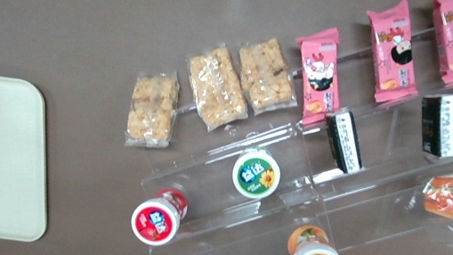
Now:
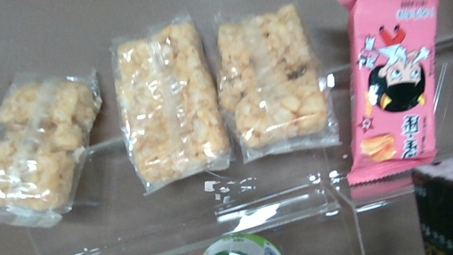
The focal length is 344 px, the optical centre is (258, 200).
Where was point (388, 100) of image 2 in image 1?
[317, 85]
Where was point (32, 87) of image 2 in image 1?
[147, 80]
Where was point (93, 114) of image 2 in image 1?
[176, 93]
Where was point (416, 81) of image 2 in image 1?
[329, 77]
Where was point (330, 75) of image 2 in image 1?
[295, 72]
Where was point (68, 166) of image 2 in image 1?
[169, 119]
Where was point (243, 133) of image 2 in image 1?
[254, 101]
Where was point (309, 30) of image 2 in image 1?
[284, 50]
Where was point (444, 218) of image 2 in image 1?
[330, 131]
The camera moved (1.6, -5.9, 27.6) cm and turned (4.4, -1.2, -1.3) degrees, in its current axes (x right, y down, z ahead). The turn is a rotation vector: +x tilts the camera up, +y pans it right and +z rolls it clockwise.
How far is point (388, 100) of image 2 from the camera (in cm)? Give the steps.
Match in image 1: (317, 85)
Lens distortion: small
Without the rotation = (317, 85) rotated by (-4.4, 1.2, 1.3) degrees = (325, 115)
Shift in x = 325 - 388 = -63 px
Pixels from centre = 325 - 258 = 67 px
Depth = (focal length * move right - pixels from centre * move ahead) / shift = (344 * 1.6 - 67 * 27.6) / (-63) = (550.4 - 1849.2) / (-63) = -1298.8 / (-63) = 20.6 cm
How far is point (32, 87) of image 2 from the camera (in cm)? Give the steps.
Match in image 1: (147, 80)
Lens distortion: small
Without the rotation = (147, 80) rotated by (-4.4, 1.2, 1.3) degrees = (160, 107)
Shift in x = 160 - 32 = 128 px
Pixels from centre = 160 - 258 = -98 px
Depth = (focal length * move right - pixels from centre * move ahead) / shift = (344 * 1.6 - (-98) * 27.6) / 128 = (550.4 - (-2704.8)) / 128 = 3255.2 / 128 = 25.4 cm
